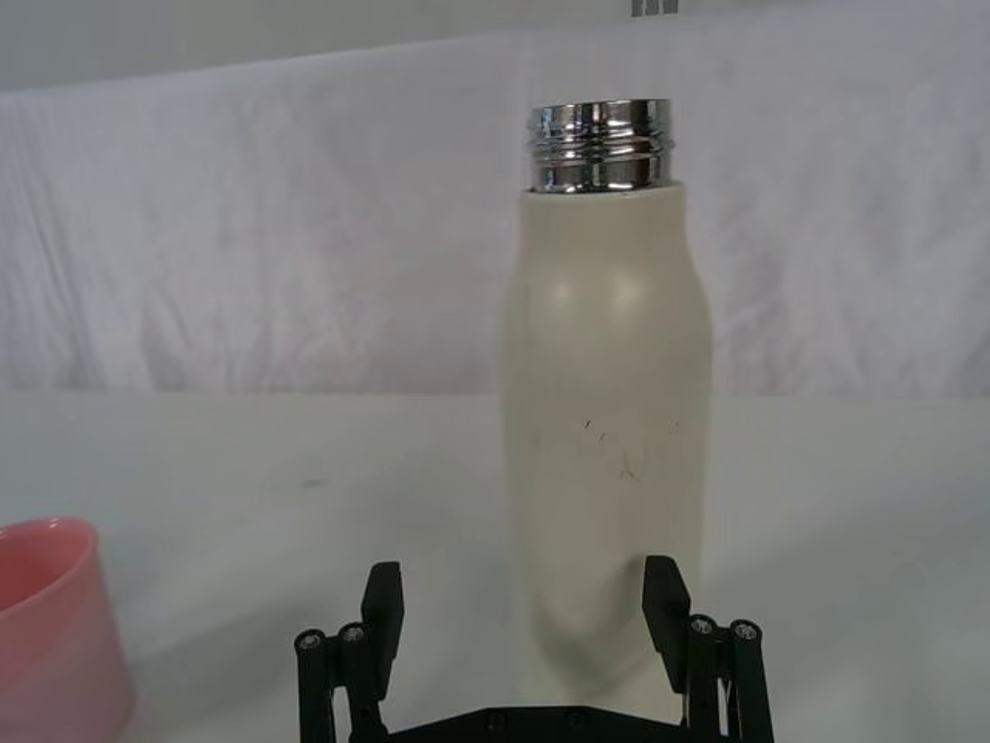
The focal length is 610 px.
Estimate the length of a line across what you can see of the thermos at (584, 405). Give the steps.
Real size ≈ 6.6 cm
Opposite edges: (501, 401), (708, 411)
Size in the image = √((708 - 501)² + (411 - 401)²) = 207 px
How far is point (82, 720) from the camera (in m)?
0.237
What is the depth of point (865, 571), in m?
0.310
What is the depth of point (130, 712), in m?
0.262
